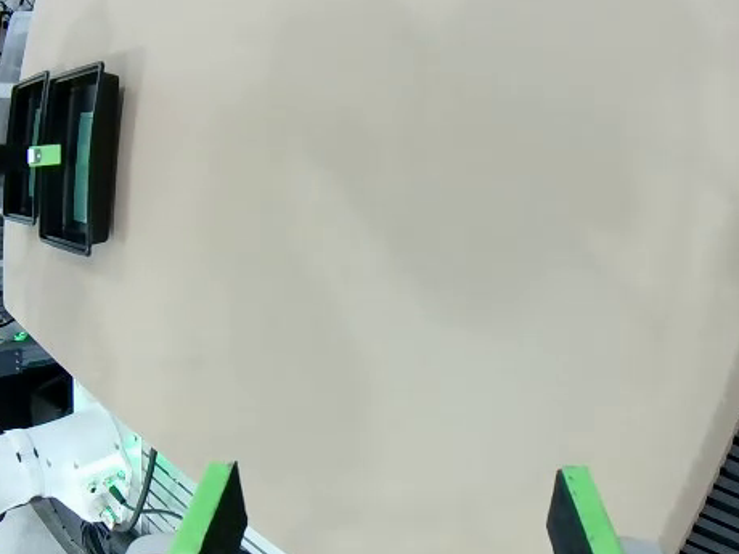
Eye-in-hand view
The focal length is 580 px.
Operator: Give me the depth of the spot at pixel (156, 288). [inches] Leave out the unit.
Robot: 19.7
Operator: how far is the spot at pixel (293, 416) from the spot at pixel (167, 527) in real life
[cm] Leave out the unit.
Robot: 51.9
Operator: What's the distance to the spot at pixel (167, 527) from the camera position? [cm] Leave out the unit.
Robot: 76.8
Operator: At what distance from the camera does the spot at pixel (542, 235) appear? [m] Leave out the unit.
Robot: 0.287
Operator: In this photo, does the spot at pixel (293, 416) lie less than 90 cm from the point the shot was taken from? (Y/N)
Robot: Y
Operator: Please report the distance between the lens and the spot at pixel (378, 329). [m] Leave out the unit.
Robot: 0.353
